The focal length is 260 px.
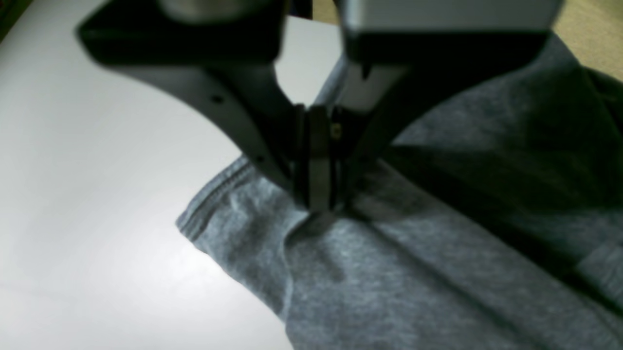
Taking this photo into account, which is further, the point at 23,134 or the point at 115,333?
the point at 23,134

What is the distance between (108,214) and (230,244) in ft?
0.41

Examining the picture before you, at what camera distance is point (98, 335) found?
166 mm

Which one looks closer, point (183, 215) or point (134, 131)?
point (183, 215)

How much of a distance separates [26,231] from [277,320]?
25.8cm

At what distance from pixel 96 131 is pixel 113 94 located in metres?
0.05

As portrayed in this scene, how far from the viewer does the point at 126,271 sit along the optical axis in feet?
0.59

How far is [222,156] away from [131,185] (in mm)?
83

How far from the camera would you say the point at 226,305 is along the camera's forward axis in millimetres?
151

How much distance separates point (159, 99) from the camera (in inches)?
10.18

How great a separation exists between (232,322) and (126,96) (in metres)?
0.26

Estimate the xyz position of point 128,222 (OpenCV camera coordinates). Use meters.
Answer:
(-0.138, 0.036, 0.199)

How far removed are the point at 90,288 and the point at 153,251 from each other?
5.3cm

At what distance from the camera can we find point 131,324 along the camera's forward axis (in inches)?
6.39

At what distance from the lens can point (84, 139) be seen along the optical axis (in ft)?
0.87

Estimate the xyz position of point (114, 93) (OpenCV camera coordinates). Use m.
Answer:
(-0.214, -0.089, 0.287)

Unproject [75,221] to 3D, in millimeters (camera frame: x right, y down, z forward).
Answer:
(-194, 38, 217)

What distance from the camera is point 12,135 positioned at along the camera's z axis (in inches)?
12.71

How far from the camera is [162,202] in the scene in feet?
0.65

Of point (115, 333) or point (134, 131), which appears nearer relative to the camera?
point (115, 333)

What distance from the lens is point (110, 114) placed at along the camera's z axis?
0.892 feet
